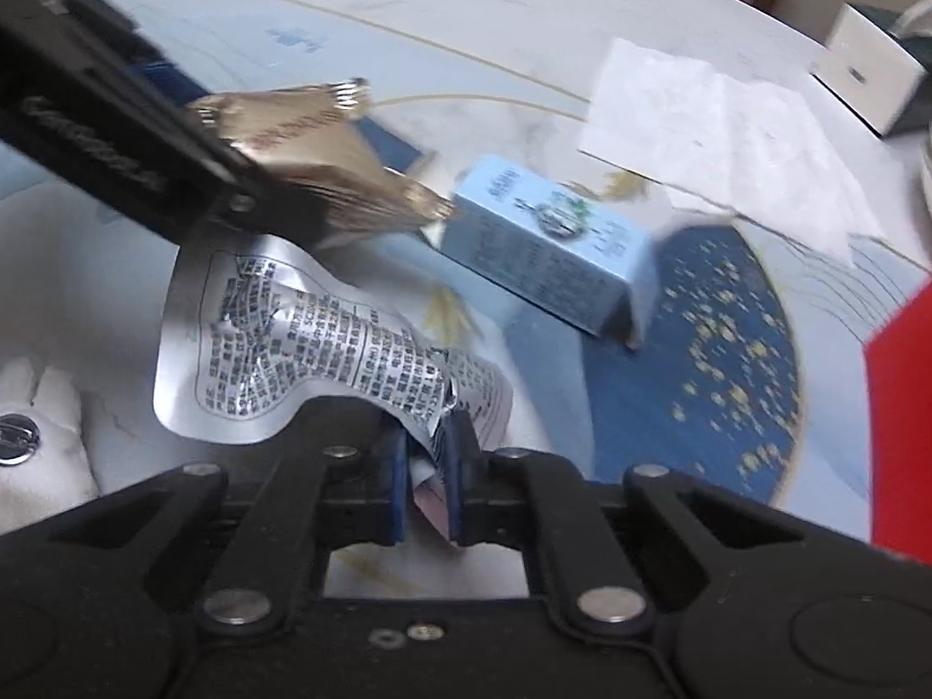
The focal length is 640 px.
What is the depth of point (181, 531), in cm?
6.9
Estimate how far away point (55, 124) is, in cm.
10.4
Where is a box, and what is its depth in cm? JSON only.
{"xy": [518, 229], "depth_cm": 21.8}
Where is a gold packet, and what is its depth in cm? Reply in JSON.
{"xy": [301, 133], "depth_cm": 20.5}
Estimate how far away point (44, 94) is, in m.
0.099
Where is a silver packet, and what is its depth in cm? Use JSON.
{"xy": [262, 333], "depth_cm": 14.4}
